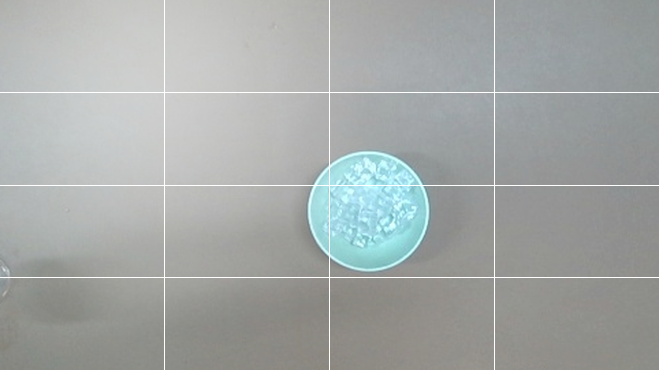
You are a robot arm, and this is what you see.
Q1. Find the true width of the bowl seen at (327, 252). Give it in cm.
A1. 13.8 centimeters

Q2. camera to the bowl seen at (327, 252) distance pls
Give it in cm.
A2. 59.4 centimeters

